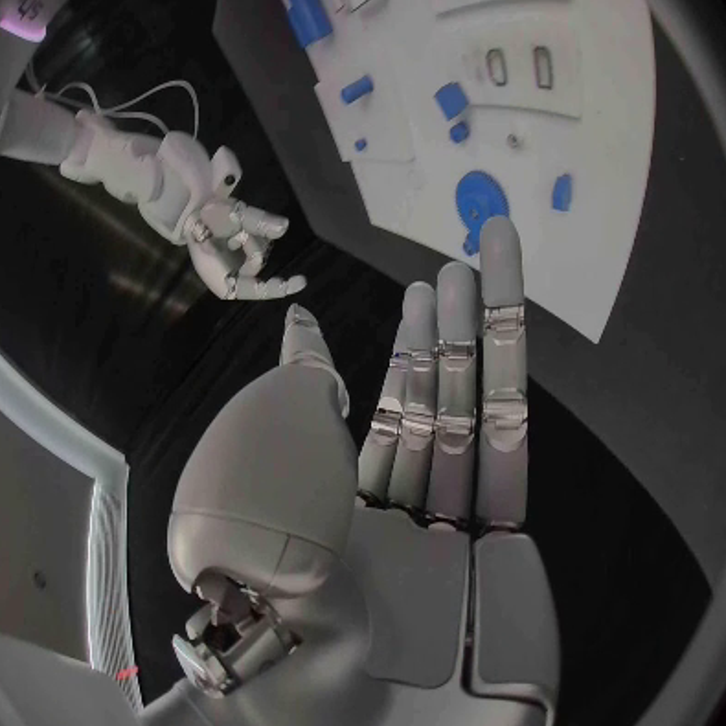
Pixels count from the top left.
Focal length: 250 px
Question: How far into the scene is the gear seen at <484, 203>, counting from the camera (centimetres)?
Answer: About 20.1 centimeters.

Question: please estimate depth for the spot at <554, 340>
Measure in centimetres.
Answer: About 24.2 centimeters.

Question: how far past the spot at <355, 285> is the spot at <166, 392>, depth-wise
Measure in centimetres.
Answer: About 18.3 centimeters.

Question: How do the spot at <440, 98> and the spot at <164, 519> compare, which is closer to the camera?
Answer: The spot at <440, 98>.

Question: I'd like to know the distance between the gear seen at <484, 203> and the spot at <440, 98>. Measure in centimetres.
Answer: About 8.7 centimeters.

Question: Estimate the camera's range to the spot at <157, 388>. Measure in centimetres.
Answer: About 114.2 centimeters.

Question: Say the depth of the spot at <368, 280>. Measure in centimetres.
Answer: About 99.5 centimeters.

